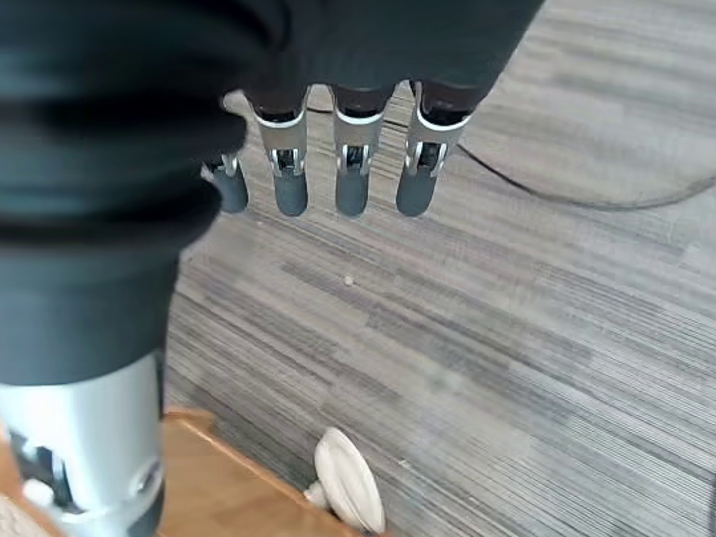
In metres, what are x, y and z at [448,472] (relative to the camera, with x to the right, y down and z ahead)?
(0.121, 0.276, 0.559)

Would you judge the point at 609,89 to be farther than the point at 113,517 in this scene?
Yes

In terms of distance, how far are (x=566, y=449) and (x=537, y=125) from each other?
0.502 meters

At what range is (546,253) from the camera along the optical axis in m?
0.655

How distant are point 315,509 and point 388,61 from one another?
0.583 m

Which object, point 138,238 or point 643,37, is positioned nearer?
point 138,238

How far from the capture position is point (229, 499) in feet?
1.347

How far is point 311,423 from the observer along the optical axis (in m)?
0.618

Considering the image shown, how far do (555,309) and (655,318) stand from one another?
4.72 inches

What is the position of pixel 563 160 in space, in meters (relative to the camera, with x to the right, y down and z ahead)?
(0.319, -0.166, 0.710)

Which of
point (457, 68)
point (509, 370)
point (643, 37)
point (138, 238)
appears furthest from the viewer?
point (643, 37)

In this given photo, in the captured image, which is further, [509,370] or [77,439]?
[509,370]

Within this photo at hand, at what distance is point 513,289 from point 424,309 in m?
0.130

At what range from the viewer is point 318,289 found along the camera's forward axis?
69.6 cm

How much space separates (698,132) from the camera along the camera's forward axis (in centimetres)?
69.3

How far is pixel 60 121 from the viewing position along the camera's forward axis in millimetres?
41

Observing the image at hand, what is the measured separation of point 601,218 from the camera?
663 mm

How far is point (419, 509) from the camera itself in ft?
1.789

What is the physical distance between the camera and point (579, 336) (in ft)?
1.976

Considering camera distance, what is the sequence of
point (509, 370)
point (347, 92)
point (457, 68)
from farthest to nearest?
1. point (509, 370)
2. point (347, 92)
3. point (457, 68)

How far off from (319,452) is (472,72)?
599mm

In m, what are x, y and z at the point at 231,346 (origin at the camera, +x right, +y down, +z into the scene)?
(-0.215, 0.132, 0.687)

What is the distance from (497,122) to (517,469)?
0.545 meters
